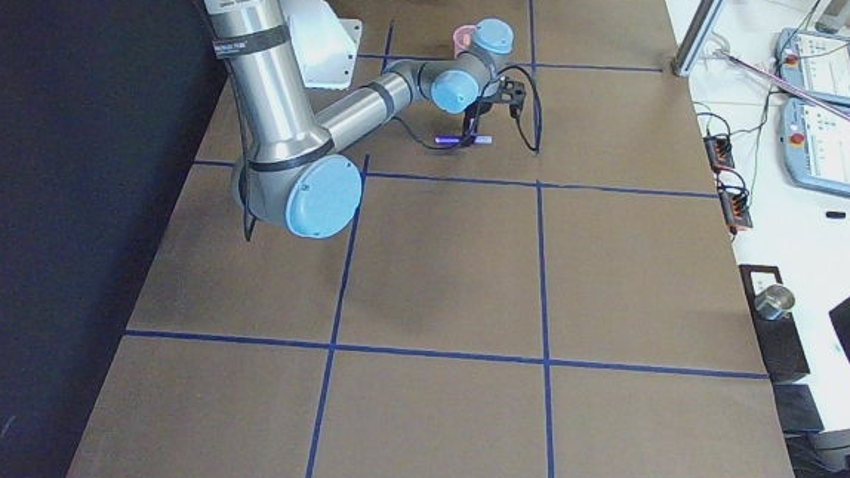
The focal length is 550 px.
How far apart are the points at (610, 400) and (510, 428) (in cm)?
18.9
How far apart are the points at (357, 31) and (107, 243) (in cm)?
82.0
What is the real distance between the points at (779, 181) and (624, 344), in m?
0.69
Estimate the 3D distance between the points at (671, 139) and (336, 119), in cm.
82.9
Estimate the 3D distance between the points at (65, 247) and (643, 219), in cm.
113.6
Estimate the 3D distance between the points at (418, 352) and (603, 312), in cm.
36.6
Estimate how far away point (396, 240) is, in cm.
115.3
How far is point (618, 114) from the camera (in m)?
1.37
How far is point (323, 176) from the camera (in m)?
0.71
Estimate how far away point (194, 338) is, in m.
1.03
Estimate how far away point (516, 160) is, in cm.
127.4
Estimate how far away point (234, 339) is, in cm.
103.2
